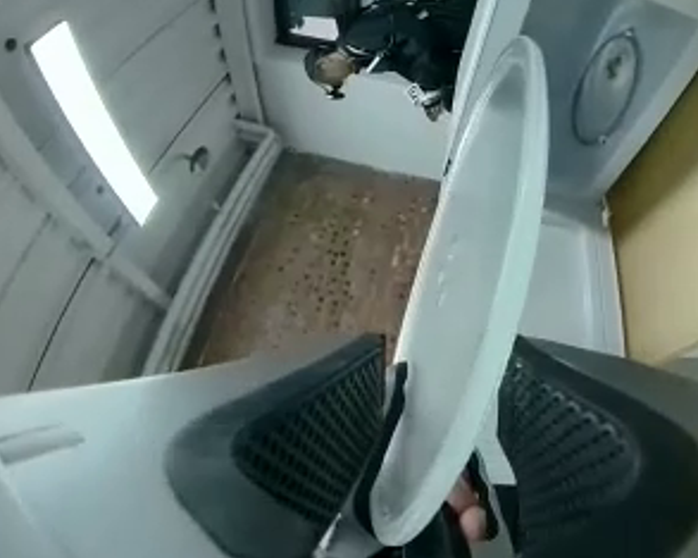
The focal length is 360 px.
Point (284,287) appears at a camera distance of 307.9cm.
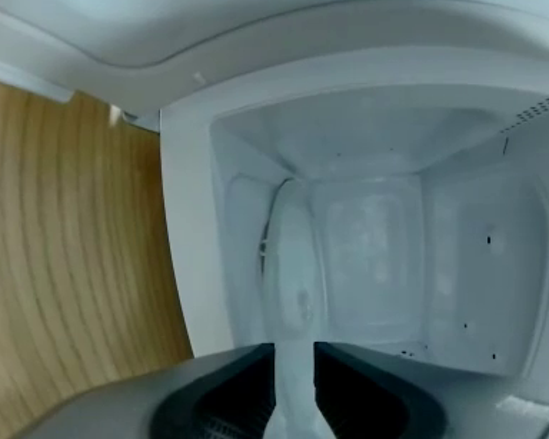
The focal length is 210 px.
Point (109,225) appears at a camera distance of 8.8cm.
